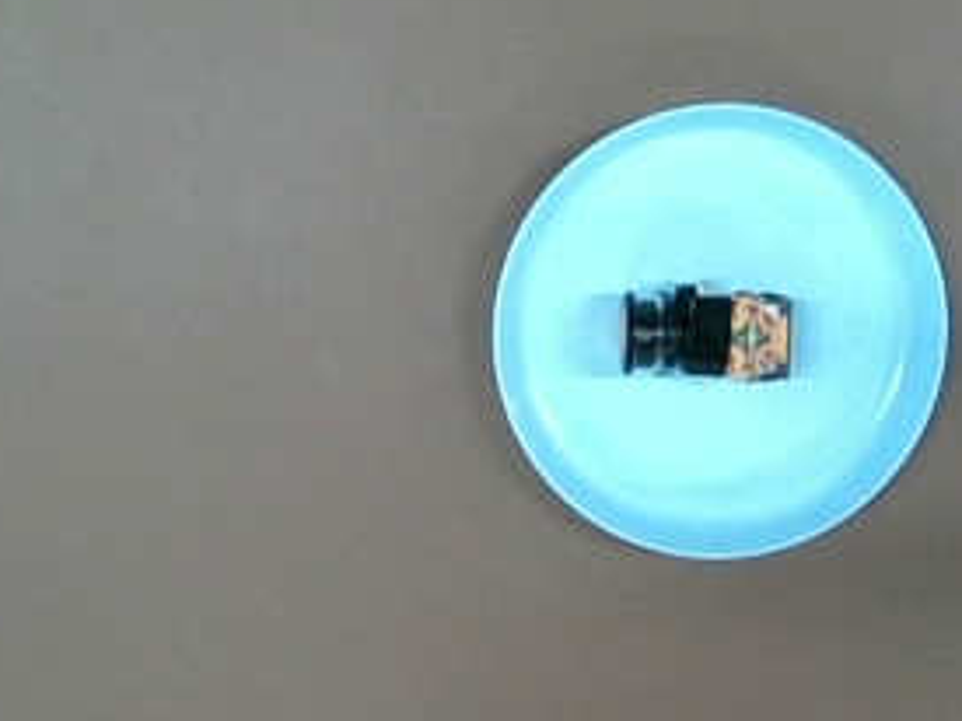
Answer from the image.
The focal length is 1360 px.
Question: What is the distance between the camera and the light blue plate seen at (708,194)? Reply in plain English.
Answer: The estimated depth of the light blue plate seen at (708,194) from the camera is 21.9 inches.

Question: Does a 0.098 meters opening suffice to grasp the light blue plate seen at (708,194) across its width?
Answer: No.

